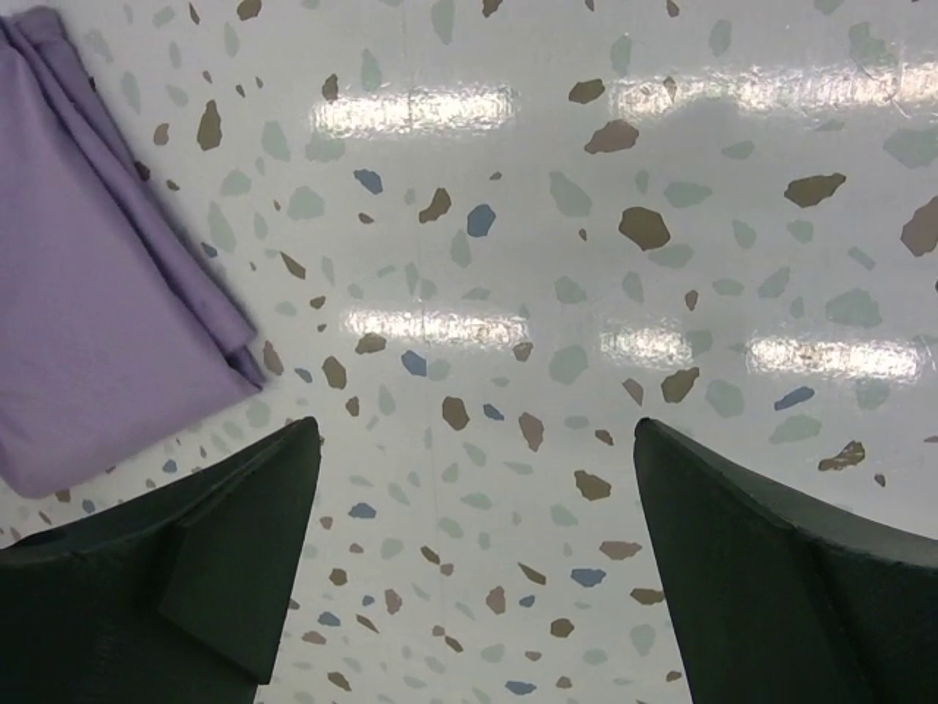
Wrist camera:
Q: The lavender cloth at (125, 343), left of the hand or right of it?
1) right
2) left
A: 2)
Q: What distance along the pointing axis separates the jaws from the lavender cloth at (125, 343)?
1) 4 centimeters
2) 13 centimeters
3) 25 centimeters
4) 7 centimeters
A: 2)
